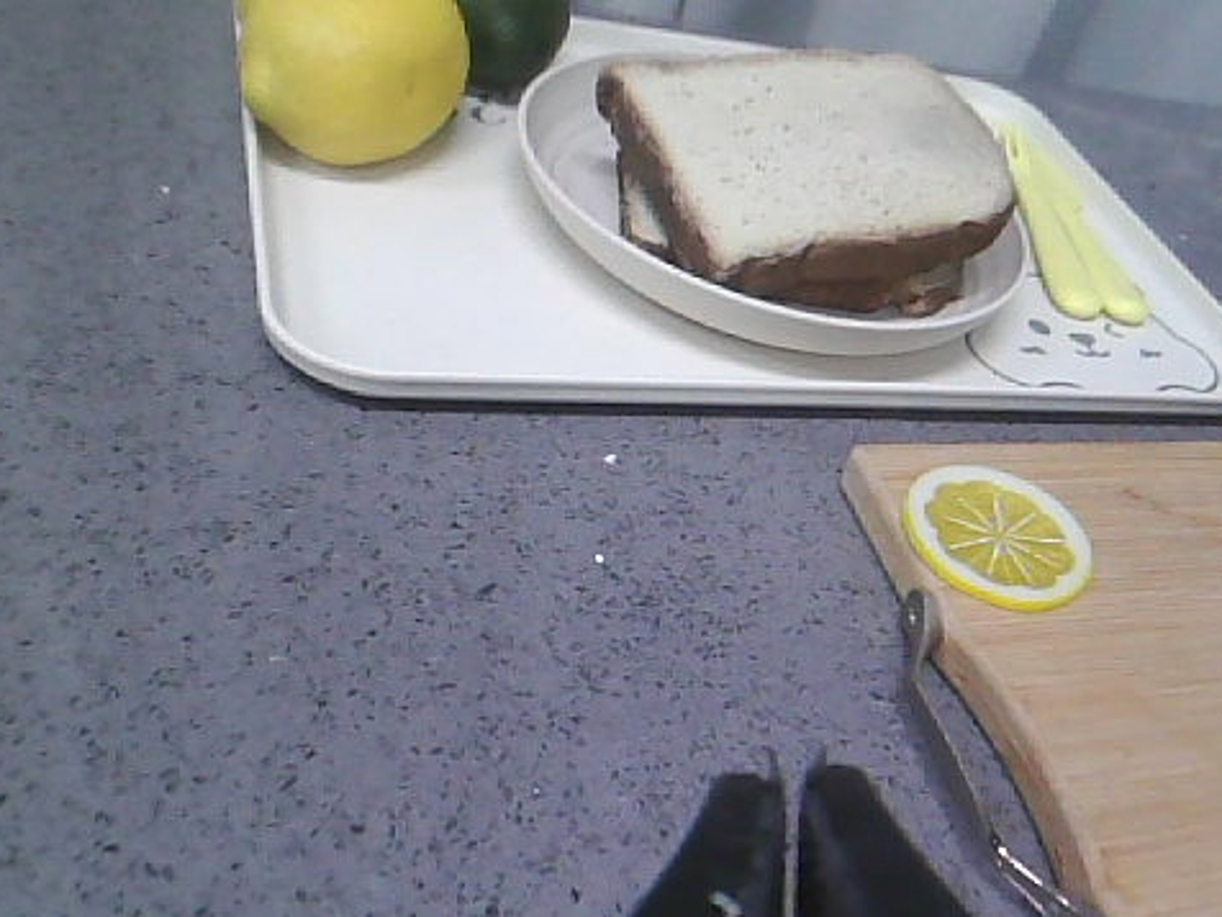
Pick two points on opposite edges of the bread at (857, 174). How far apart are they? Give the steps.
True span ≈ 14.1 cm
Opposite edges: (622, 174), (1007, 174)
Apparent span = 1007 - 622 = 385 px
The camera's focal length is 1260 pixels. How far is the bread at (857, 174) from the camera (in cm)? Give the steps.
Depth = focal length * true span / apparent span = 1260 * 14.1 / 385 = 46.1 cm
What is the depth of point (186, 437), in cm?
33.7
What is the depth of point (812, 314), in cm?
40.4
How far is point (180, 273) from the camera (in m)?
0.387
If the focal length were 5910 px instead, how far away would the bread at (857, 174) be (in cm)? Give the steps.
Depth = focal length * true span / apparent span = 5910 * 14.1 / 385 = 216.4 cm
